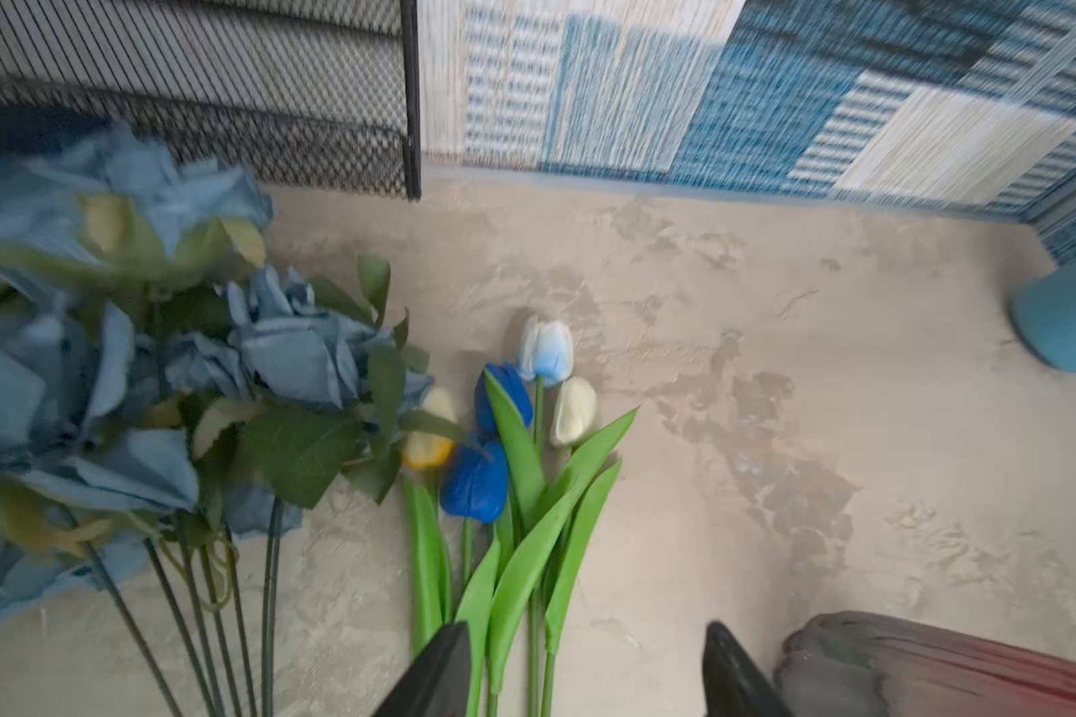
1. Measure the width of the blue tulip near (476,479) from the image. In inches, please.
About 1.3 inches across.
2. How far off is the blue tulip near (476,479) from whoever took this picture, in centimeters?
About 23.8 centimeters from the camera.
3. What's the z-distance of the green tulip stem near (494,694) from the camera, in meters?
Close to 0.229 meters.
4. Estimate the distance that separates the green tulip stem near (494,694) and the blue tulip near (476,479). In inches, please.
Looks like 4.0 inches.
